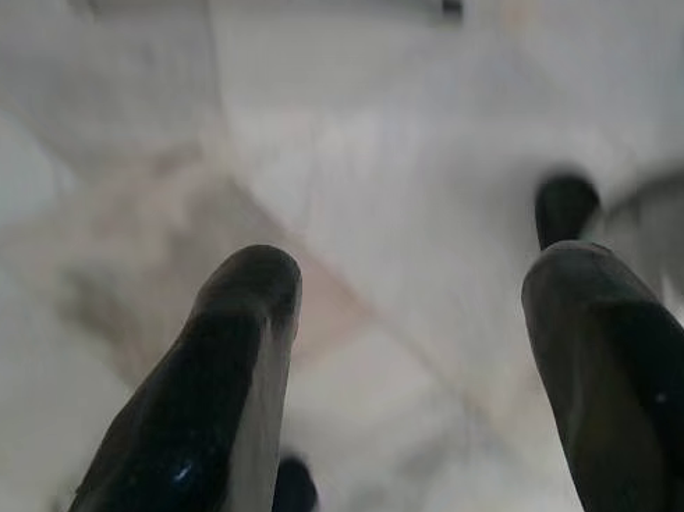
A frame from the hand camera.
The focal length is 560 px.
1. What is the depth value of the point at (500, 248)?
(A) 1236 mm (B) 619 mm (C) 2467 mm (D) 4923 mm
(B)
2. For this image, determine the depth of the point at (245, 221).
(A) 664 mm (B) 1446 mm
(A)
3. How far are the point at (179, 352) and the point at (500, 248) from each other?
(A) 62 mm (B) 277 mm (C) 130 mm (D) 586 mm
(D)
